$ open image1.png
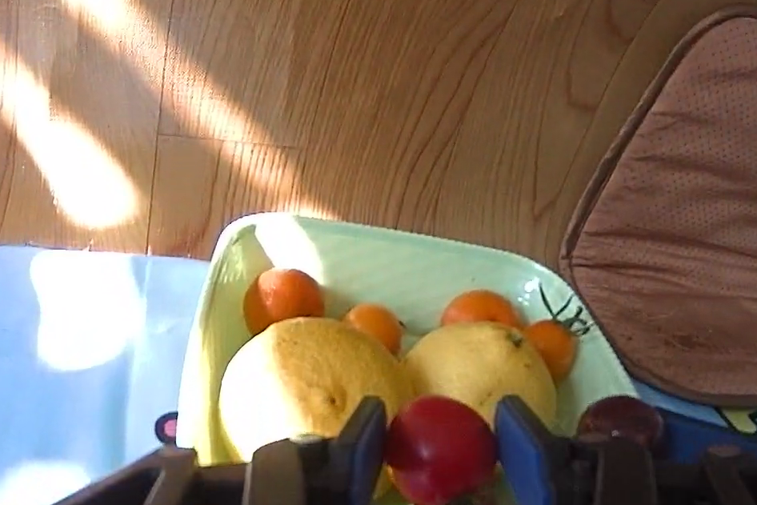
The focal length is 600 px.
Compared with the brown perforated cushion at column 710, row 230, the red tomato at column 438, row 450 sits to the left in the photo.
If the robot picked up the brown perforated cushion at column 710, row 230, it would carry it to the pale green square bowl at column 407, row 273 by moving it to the left in the frame.
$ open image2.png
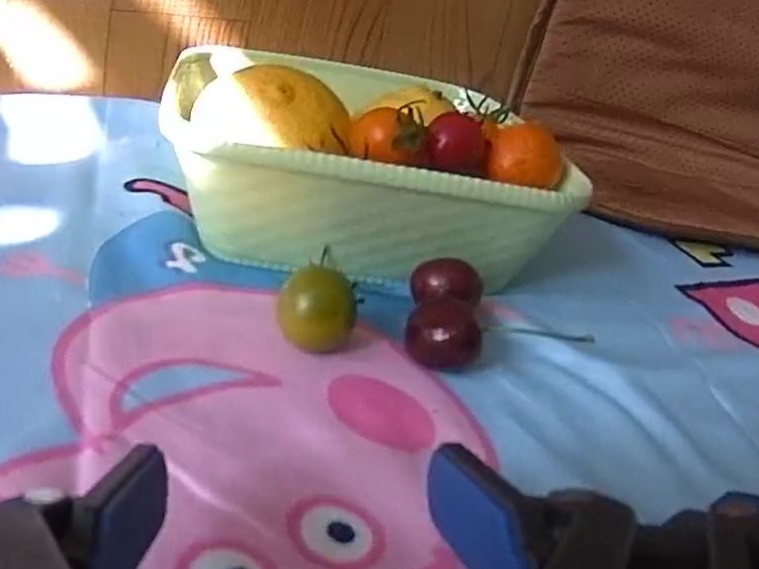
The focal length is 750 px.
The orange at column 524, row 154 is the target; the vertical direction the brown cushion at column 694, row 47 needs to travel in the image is down.
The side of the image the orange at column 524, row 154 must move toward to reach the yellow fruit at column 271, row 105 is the left.
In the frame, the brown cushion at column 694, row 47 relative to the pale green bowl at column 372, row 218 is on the right.
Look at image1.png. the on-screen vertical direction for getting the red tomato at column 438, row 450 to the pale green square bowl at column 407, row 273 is up
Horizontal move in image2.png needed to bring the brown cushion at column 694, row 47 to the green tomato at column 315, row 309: left.
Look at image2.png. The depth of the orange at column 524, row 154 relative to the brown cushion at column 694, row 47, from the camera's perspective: closer.
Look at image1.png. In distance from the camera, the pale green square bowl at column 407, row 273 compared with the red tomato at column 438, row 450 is farther.
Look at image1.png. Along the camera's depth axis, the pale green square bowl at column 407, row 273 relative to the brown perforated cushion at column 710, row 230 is closer.
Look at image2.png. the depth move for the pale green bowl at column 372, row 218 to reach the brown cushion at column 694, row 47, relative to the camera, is farther
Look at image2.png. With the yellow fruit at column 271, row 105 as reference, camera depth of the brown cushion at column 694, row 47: farther.
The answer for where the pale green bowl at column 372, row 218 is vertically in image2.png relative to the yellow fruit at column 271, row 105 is down.
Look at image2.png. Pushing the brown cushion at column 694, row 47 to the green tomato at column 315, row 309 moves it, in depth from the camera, closer
